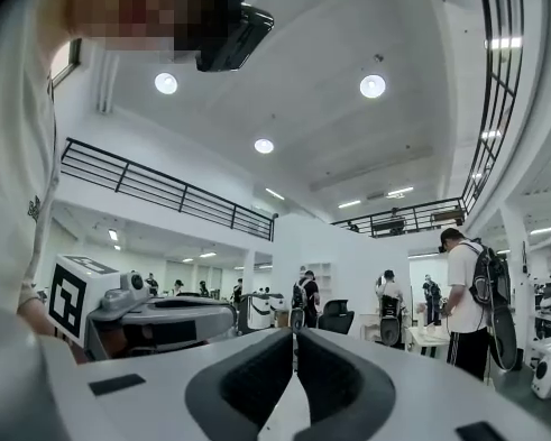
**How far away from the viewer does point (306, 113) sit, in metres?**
4.41

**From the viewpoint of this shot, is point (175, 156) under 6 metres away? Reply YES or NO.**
YES

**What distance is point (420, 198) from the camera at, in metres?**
6.31

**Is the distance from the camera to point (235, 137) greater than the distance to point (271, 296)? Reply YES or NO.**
YES

